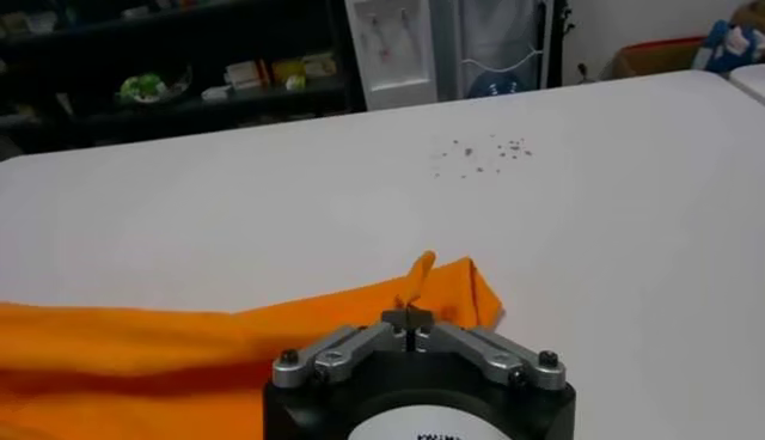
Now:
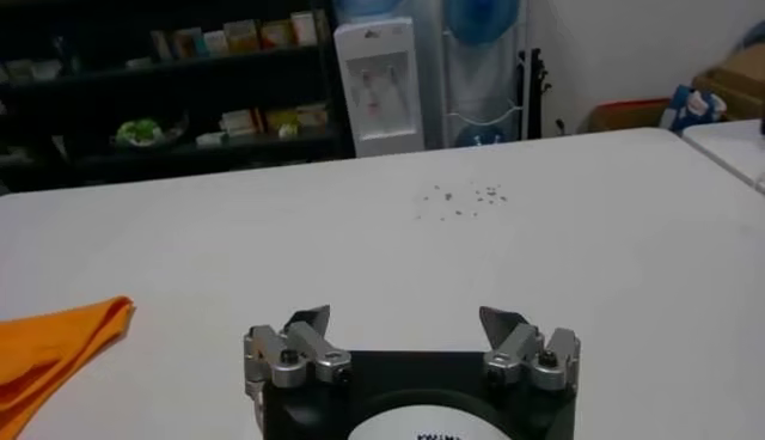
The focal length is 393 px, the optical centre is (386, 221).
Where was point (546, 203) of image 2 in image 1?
[575, 158]
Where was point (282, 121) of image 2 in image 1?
[289, 72]
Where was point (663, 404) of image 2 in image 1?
[705, 378]
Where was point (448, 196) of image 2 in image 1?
[468, 151]
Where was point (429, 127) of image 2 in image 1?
[443, 76]
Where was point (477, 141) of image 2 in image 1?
[493, 90]
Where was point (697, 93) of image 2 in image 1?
[737, 29]
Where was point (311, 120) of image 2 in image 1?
[318, 70]
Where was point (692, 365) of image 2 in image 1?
[738, 336]
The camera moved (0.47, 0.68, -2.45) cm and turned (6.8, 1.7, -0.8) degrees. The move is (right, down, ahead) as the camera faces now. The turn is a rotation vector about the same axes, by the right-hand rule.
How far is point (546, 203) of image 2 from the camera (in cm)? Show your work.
In image 1: (575, 158)
Lens distortion: small
Without the rotation = (575, 158) rotated by (-6.8, -1.7, 0.8) degrees = (559, 208)
Disparity in x = 559 - 546 = 13 px
Pixels from centre = 559 - 386 = 173 px
Depth = (focal length · move right - pixels from centre · move ahead) / disparity = (393 · 0.47 - 173 · (-2.45)) / 13 = (184.71 - (-423.85)) / 13 = 608.56 / 13 = 46.8 cm
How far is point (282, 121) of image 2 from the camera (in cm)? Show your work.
In image 1: (289, 72)
Lens distortion: small
Without the rotation = (289, 72) rotated by (-6.8, -1.7, 0.8) degrees = (282, 121)
Disparity in x = 282 - 282 = 0 px, too small to triangulate
Depth ≈ 190.1 cm
